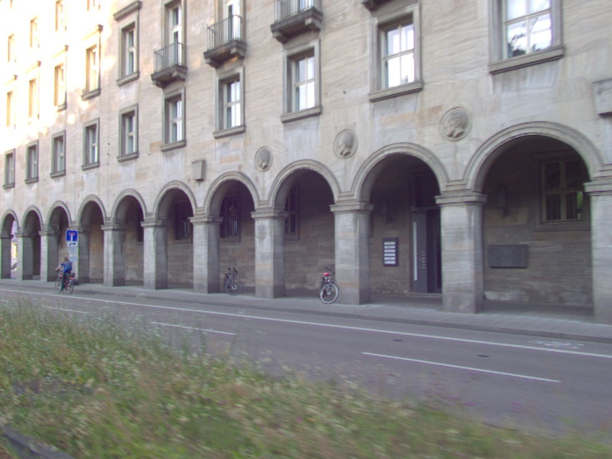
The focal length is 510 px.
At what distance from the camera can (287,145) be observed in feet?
60.9

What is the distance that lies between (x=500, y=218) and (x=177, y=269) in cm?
1694

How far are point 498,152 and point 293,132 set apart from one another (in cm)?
697

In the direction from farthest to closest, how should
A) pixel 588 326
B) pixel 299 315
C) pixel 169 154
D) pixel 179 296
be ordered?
1. pixel 169 154
2. pixel 179 296
3. pixel 299 315
4. pixel 588 326

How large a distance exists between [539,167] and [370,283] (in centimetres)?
629

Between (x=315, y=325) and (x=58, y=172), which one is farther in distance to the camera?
(x=58, y=172)

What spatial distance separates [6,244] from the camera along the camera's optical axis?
114 ft

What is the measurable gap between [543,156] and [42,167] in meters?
27.6

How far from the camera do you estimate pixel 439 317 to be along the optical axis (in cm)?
1376

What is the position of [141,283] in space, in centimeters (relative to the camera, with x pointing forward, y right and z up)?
(2869, -952, -301)

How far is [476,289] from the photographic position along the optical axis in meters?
14.4

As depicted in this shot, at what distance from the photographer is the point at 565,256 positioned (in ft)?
53.6

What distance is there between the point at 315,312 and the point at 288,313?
85 centimetres

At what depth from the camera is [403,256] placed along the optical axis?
1950 centimetres

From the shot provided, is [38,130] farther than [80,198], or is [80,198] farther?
[38,130]

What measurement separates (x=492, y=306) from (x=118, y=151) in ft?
61.5

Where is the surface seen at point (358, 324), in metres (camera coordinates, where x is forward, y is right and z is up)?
(13.13, 1.30, -2.34)

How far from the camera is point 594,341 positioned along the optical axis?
10.9 metres

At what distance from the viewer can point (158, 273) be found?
23.3 metres

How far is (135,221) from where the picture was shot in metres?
30.1

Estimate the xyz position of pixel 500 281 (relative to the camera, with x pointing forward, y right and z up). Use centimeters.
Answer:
(1743, 630, -167)

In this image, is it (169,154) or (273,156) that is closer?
(273,156)

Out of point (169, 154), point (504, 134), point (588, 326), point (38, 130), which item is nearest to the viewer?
point (588, 326)
